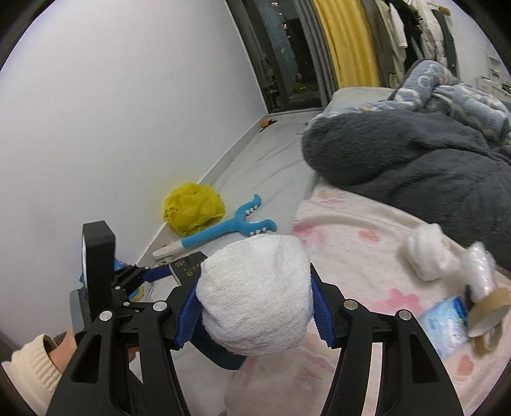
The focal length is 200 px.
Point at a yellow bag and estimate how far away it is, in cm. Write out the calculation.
Location: (192, 207)
Opposite edges: (166, 222), (217, 193)
Apparent size = √((217 − 166)² + (222 − 193)²) = 59 px
True size ≈ 31.8 cm
Distance from the camera = focal length × true size / apparent size = 200 × 31.8 / 59 = 107.8 cm
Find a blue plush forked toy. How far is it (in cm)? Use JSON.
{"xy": [236, 223], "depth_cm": 94.6}
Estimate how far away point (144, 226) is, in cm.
93.9
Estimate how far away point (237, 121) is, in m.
1.65
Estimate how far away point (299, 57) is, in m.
1.61
